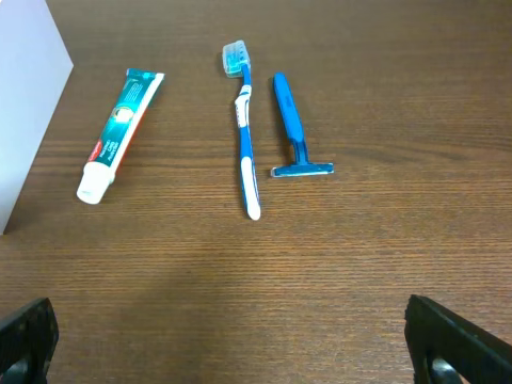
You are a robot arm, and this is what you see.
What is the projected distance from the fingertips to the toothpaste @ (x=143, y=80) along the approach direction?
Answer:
25.1 centimeters.
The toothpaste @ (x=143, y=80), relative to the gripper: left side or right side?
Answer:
Left.
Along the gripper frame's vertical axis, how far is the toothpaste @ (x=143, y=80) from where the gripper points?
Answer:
Up by 3.2 centimeters.
